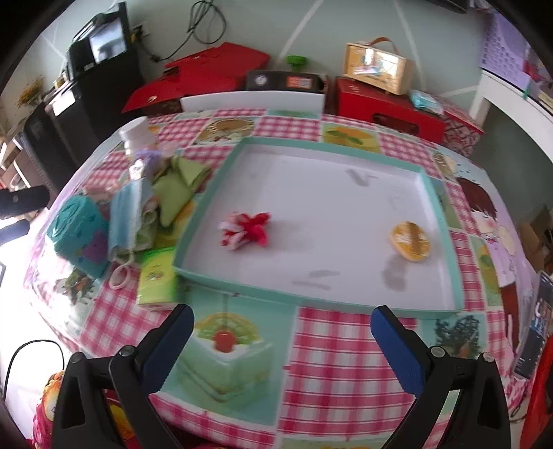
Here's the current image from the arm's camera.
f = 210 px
From where the camera is, is the spot at pixel (196,266) the more distant one compared to the spot at pixel (244,413)? Answer yes or no. -> yes
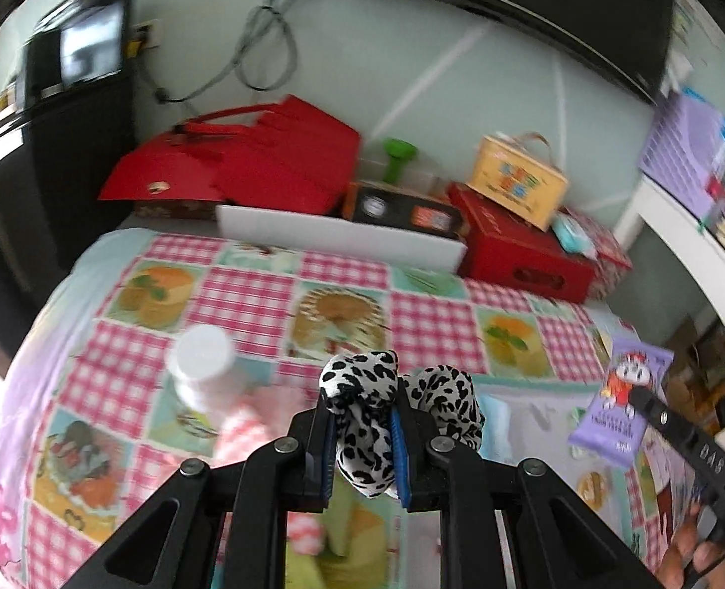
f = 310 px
From where the camera is, is the spot at pixel (521,369) the more distant one compared to the spot at pixel (485,68)? Answer yes or no. -> no
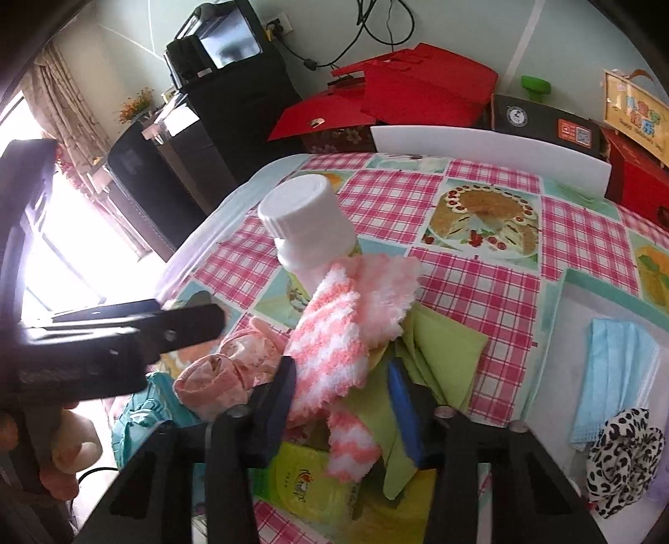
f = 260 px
From where the camera is, is the spot at pixel (165,306) the more distant one compared to the spot at pixel (408,246)? Answer yes or no. -> yes
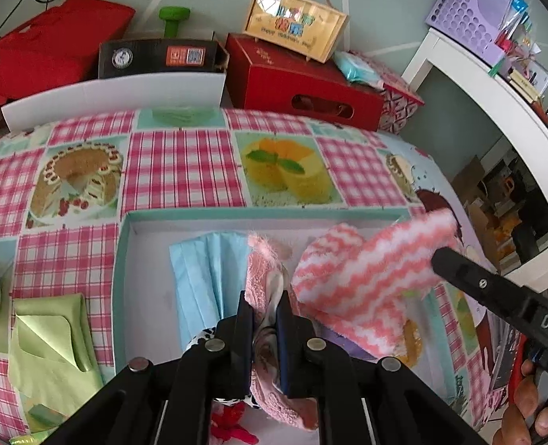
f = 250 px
From where the camera is, is the spot at pixel (323,101) the more distant one compared to the spot at pixel (294,153)? Answer yes or no. -> yes
